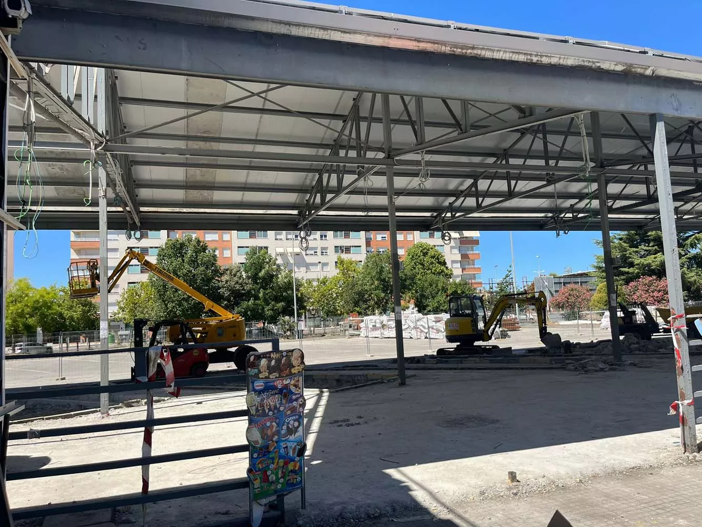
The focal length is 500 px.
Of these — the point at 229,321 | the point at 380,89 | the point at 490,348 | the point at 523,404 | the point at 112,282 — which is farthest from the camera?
the point at 490,348

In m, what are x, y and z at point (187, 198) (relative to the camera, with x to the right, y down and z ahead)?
(-5.60, -2.21, 17.30)

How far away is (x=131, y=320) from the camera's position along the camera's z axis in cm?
5509

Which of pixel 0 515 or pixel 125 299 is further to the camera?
pixel 125 299

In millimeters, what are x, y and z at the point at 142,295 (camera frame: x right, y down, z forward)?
(-23527, 3594, 56938)

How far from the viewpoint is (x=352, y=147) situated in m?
14.8

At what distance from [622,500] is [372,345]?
92.5ft

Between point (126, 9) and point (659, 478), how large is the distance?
7.55 metres

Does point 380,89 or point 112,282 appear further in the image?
point 112,282

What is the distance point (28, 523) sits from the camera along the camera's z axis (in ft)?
16.0

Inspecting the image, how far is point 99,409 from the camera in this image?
39.2 ft

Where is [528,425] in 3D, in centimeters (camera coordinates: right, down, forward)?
(286, 261, 814)

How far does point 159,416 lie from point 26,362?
25.0 meters

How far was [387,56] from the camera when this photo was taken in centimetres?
630

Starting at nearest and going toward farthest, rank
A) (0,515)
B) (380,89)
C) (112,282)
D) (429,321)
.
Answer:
(0,515), (380,89), (112,282), (429,321)

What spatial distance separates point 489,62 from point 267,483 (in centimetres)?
577

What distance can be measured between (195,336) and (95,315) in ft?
132

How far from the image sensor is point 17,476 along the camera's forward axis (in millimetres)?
4035

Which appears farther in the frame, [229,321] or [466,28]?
[229,321]

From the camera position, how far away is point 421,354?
82.1ft

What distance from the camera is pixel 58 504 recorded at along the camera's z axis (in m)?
5.40

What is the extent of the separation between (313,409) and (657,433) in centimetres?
624

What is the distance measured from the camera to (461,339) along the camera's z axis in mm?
21688
